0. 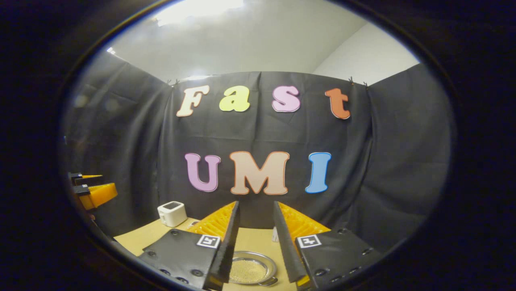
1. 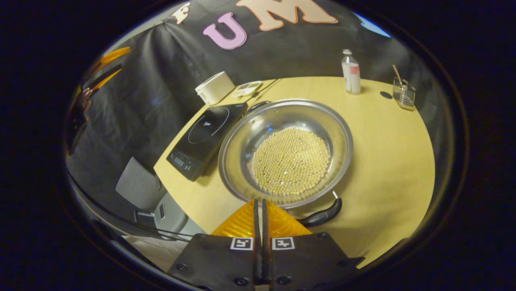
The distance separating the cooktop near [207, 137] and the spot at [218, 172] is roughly 5 inches.
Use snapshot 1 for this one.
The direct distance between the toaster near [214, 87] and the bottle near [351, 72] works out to 26 inches.
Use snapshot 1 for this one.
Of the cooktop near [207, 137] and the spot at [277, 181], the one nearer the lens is the spot at [277, 181].
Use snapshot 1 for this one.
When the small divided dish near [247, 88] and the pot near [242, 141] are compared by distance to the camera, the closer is the pot.
